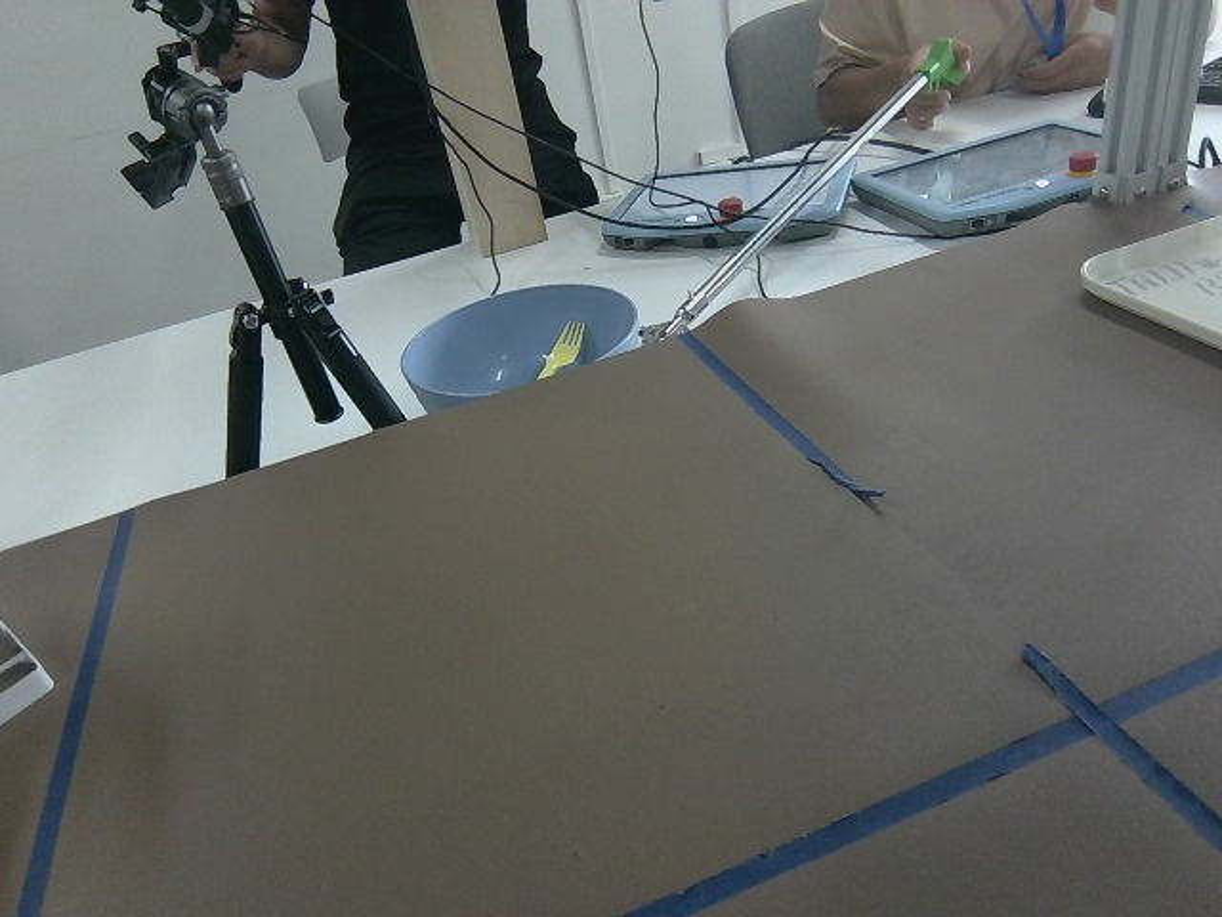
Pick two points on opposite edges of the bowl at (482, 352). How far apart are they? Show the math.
Physical size ~ 19.1 cm
Edge pixels: (405, 374), (628, 300)
Size in the image = sqrt((628 - 405)**2 + (374 - 300)**2) = 235 px
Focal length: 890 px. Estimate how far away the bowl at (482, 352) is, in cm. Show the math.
Distance = focal length * physical size / size in the image = 890 * 19.1 / 235 = 72.3 cm
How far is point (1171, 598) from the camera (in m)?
0.365
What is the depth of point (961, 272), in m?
0.652
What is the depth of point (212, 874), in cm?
33.8
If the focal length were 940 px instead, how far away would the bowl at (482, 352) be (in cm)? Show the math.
Distance = focal length * physical size / size in the image = 940 * 19.1 / 235 = 76.4 cm
